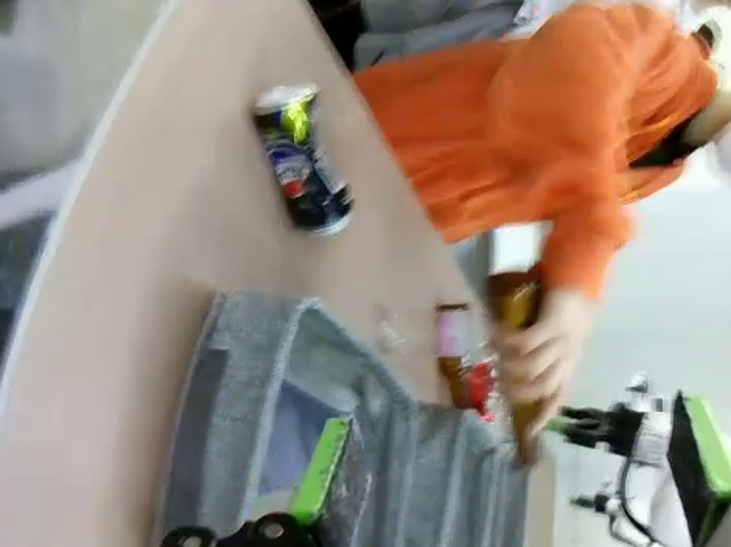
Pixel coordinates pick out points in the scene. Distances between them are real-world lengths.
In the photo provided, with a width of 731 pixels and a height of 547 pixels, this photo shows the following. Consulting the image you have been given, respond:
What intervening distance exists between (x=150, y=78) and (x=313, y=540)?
0.357 meters

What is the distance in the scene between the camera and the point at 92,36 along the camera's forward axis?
4.252ft

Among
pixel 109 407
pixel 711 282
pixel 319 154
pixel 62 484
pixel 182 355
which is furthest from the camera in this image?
pixel 711 282

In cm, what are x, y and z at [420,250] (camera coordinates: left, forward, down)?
(-8.4, 85.8, -3.4)

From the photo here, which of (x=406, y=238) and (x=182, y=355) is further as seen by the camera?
(x=406, y=238)

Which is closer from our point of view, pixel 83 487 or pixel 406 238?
pixel 83 487

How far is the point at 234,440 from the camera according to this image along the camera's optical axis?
0.348m

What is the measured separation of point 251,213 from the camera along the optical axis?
1.575ft

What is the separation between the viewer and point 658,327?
11.568 feet

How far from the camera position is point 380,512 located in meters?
0.566

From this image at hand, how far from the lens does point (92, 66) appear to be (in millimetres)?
1306

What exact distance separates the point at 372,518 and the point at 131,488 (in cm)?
30.7

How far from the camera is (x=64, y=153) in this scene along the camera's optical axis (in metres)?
1.237

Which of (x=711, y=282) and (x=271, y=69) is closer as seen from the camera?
(x=271, y=69)

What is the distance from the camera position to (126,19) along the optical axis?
1404 mm

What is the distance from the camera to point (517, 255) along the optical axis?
1.659m

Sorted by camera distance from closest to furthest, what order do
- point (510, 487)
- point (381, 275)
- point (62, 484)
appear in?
point (62, 484), point (381, 275), point (510, 487)

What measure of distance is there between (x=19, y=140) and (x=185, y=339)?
1.046 metres

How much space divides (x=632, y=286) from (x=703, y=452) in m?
3.449

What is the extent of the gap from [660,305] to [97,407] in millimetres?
3627

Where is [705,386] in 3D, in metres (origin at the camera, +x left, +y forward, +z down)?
(-2.288, 3.287, 0.776)

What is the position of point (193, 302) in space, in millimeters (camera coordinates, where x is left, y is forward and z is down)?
(129, 408, 21)

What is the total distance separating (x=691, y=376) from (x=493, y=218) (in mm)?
3250
